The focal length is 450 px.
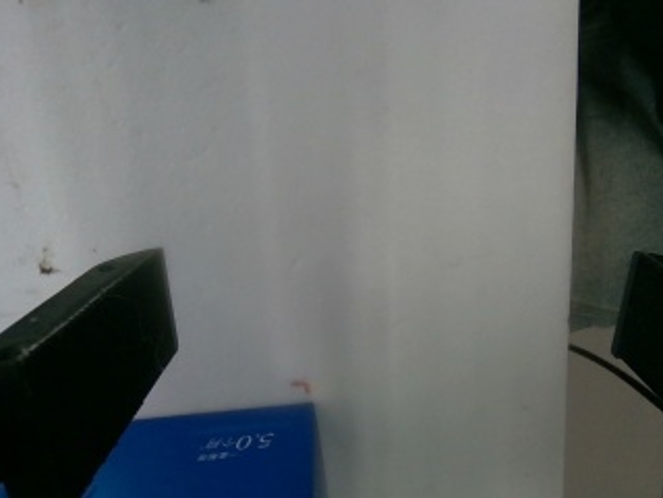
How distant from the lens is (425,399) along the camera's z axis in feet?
0.797

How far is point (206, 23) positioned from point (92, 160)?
3.13 inches

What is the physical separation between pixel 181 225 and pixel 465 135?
0.459 ft

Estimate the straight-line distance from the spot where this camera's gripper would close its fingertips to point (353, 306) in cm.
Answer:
11.7

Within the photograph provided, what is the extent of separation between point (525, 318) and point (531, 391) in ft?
0.146

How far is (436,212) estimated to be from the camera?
0.217m

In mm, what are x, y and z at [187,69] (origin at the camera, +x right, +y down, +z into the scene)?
(-63, -78, 198)

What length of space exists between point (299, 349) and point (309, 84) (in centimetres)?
13.0

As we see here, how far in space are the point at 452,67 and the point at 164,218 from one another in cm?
15.0

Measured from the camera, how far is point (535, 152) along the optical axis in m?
0.210

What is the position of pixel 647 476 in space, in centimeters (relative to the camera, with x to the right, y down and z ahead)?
(79.7, 57.3, 109.5)

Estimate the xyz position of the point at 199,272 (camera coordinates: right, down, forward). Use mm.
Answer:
(-64, 12, 222)

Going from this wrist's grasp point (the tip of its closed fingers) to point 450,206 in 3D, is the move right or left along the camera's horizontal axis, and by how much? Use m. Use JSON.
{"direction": "right", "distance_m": 0.044}

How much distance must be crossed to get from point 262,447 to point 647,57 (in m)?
0.341

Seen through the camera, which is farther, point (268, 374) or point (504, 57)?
point (268, 374)

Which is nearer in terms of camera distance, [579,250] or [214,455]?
[214,455]

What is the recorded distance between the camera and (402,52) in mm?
198

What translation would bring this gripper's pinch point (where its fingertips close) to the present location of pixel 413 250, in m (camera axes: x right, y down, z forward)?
(0.027, -0.007, 0.108)

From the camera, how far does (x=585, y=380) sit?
1.001 meters

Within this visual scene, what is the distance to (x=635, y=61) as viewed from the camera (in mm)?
302

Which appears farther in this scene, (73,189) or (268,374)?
(268,374)

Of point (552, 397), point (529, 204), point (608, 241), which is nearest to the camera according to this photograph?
point (529, 204)

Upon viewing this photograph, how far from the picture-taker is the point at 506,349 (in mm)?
237

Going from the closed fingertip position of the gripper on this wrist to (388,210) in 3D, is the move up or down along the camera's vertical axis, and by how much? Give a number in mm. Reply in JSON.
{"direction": "up", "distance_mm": 26}

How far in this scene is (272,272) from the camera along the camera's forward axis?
0.222 metres

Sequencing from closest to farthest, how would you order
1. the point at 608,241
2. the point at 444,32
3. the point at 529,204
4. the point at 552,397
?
1. the point at 444,32
2. the point at 529,204
3. the point at 552,397
4. the point at 608,241

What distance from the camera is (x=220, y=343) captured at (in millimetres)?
231
